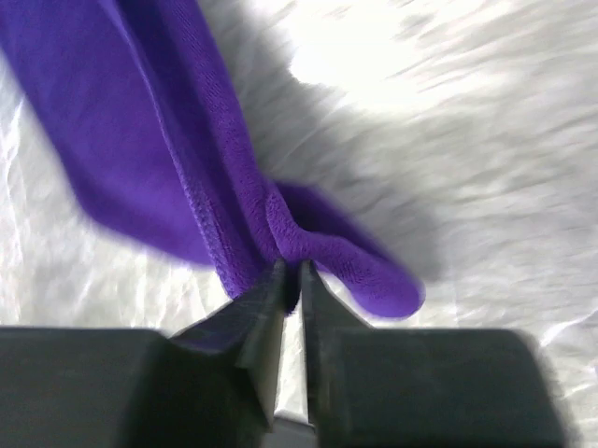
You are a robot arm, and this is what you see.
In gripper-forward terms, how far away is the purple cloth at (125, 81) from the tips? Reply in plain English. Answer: Estimated 16.4 cm.
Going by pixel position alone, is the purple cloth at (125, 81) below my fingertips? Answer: No.
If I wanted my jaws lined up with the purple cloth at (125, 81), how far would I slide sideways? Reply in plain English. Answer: It's 12.7 cm left.
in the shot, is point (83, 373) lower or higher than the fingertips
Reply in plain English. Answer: In the shot, point (83, 373) appears lower than the fingertips.
